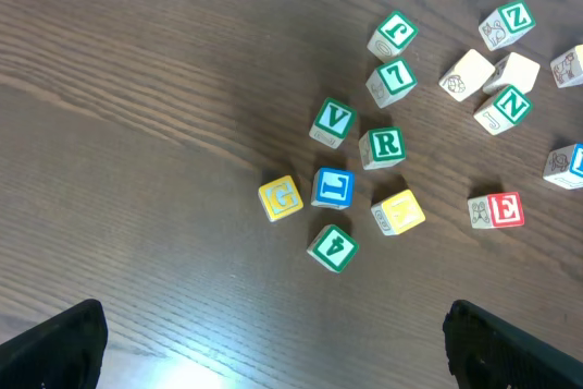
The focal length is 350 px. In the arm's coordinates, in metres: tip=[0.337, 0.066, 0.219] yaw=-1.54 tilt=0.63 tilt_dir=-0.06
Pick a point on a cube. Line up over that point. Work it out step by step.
Cube: at (333, 248)
Going straight down, the gripper lands at: (253, 277)
Offset right in the image ≈ 0.066 m
Offset up in the image ≈ 0.025 m
Image right, in the arm's axes = (cos(yaw), sin(yaw)) = (cos(-1.54), sin(-1.54)) = (0.031, -1.000)
Image up, in the arm's axes = (-sin(yaw), cos(yaw)) = (1.000, 0.031)
Move = offset right × image right + offset up × image up = 0.066 × (0.031, -1.000) + 0.025 × (1.000, 0.031) = (0.027, -0.065) m
Target = tip + move = (0.337, 0.066) + (0.027, -0.065) = (0.364, 0.001) m
Distance to move = √(0.027² + (-0.065)²) = 0.070 m
Lined up already (within 0.02 m)? 0.070 ≥ 0.02, so no
